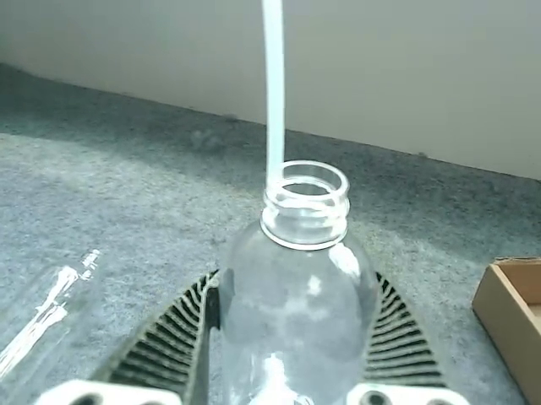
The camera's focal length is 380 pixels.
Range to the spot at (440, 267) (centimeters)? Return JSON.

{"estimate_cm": 30.0}

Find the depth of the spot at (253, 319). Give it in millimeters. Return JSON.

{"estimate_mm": 112}

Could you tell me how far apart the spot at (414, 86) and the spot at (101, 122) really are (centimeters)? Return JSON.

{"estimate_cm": 37.9}

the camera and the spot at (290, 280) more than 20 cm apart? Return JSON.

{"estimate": false}

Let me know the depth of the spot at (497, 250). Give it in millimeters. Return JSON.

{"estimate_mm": 319}

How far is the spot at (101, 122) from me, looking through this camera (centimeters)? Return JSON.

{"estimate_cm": 48.5}

